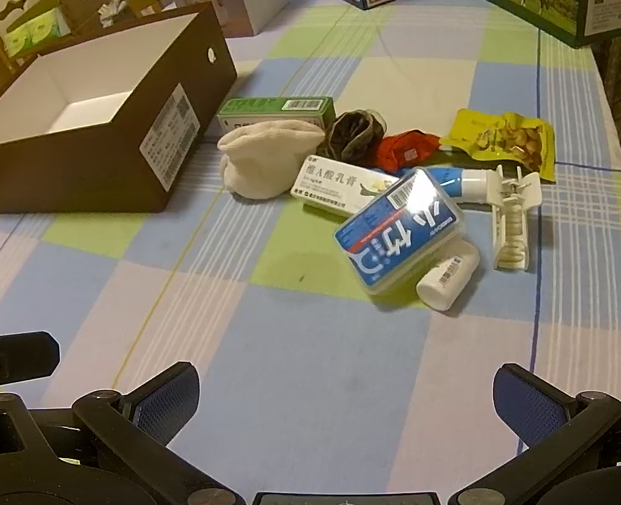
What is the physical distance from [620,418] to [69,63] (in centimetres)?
74.6

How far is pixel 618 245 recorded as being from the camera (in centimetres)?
30.0

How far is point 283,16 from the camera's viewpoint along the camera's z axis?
67.1 centimetres

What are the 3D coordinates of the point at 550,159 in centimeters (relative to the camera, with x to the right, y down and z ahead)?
(21.3, -8.4, 36.7)

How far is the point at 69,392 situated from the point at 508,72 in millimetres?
546

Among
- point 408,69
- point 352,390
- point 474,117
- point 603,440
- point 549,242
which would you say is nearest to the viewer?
point 603,440

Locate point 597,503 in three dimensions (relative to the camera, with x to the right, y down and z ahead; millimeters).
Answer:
(39, 35, 48)

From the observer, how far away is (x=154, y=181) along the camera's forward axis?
1.380 ft

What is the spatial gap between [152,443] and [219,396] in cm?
24.4

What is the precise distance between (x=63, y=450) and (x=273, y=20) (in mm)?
717

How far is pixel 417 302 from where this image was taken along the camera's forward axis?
31.5cm

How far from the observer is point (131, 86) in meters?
0.613

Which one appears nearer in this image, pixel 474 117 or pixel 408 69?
pixel 474 117

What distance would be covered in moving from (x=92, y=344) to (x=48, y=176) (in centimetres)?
19.7

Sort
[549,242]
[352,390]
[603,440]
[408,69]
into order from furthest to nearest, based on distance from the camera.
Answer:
[408,69] > [549,242] > [352,390] > [603,440]

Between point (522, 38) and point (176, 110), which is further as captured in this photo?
point (522, 38)

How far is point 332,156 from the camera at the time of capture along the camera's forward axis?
1.312ft

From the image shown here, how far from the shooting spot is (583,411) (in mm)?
75

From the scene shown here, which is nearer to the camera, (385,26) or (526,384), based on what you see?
(526,384)

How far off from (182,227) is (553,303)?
1.058 feet

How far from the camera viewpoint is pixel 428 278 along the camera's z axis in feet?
0.969

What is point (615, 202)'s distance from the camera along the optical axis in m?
0.324

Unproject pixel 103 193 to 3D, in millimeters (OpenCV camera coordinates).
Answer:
(-212, -60, 436)
